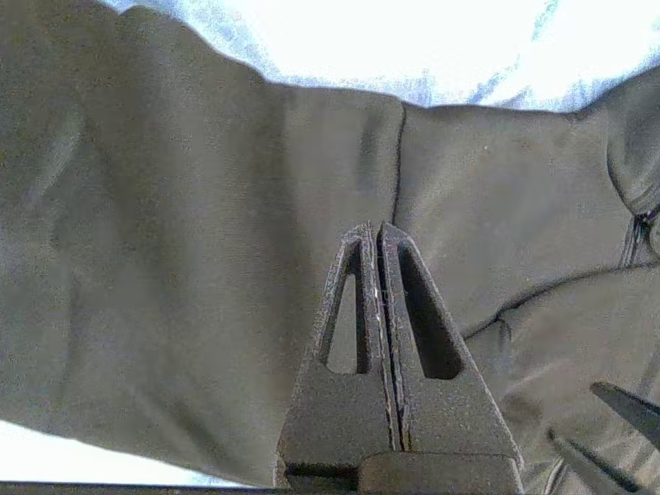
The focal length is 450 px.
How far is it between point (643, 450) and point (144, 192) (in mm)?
527

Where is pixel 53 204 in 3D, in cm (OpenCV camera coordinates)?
(-11.1, -1.7, 17.9)

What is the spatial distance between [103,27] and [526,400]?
360mm

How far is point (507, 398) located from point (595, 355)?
0.103m

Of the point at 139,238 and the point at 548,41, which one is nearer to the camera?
the point at 139,238

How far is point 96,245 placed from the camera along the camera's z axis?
0.620ft

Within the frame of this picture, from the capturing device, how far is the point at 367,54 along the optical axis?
0.765 feet

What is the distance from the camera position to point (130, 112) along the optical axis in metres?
0.181

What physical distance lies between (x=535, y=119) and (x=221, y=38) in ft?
0.631

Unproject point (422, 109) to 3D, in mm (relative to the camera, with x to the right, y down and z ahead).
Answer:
(50, -74, 241)

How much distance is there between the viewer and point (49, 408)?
20.0cm

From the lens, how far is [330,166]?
222mm

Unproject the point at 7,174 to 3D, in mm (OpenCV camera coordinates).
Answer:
(-124, -28, 172)

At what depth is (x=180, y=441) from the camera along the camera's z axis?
22.8 centimetres

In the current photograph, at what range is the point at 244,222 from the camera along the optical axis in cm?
21.0

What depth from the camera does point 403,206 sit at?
237 millimetres

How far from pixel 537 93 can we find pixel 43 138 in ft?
0.911

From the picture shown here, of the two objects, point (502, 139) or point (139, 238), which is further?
point (502, 139)

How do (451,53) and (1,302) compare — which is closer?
(1,302)

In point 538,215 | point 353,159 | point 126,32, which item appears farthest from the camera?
point 538,215

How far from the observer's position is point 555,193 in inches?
12.04

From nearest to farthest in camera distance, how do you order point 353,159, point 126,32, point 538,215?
point 126,32, point 353,159, point 538,215

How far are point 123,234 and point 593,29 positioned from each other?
32.0 centimetres
